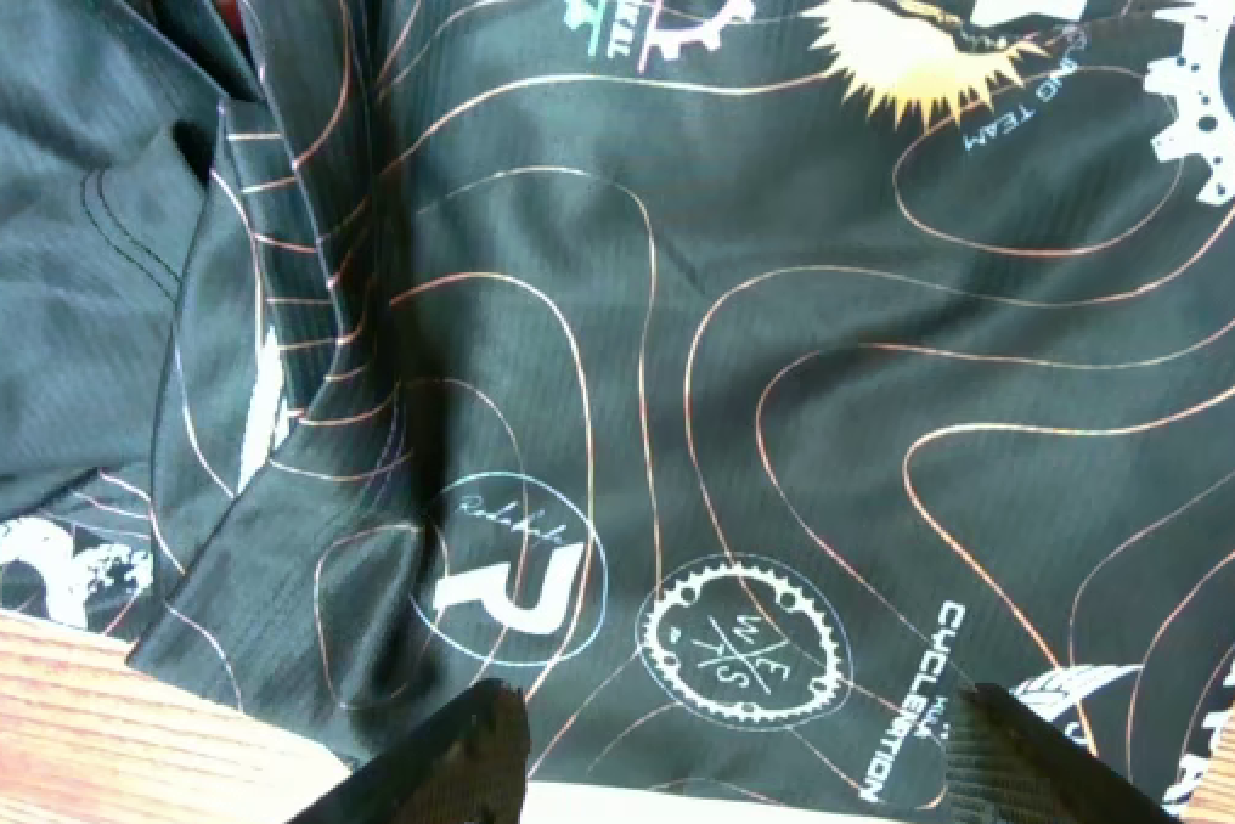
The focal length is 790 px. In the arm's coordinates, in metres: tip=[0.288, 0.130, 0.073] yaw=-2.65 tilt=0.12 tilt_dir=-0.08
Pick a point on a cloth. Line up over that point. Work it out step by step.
Cloth: at (771, 368)
Going straight down, the gripper lands at: (769, 501)
Gap right in the image ≈ -0.001 m
Gap up in the image ≈ 0.026 m
Image right, in the arm's axes = (cos(yaw), sin(yaw)) = (cos(-2.65), sin(-2.65)) = (-0.882, -0.472)
Image up, in the arm's axes = (-sin(yaw), cos(yaw)) = (0.472, -0.882)
Move = gap right × image right + gap up × image up = -0.001 × (-0.882, -0.472) + 0.026 × (0.472, -0.882) = (0.013, -0.022) m
New position = tip + move = (0.288, 0.130) + (0.013, -0.022) = (0.301, 0.108) m
Distance to move = √(0.013² + (-0.022)²) = 0.026 m
Lined up before moving (within 0.02 m)? 0.026 ≥ 0.02, so no
